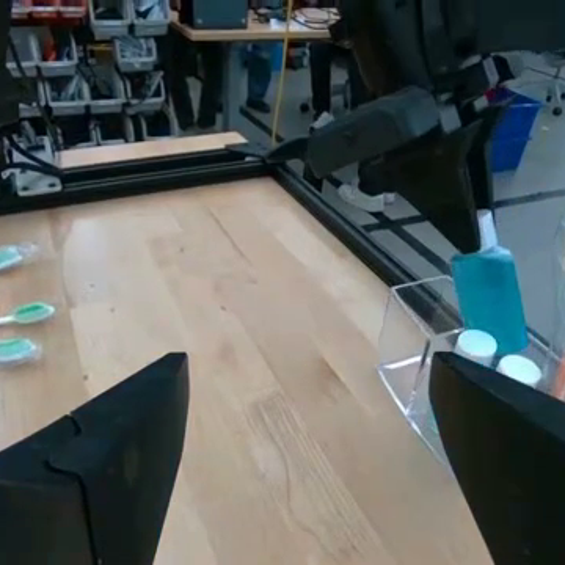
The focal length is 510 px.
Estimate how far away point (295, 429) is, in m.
0.364
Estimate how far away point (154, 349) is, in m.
0.424
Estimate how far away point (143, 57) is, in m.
2.037
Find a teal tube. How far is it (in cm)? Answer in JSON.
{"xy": [488, 298], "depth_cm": 30.0}
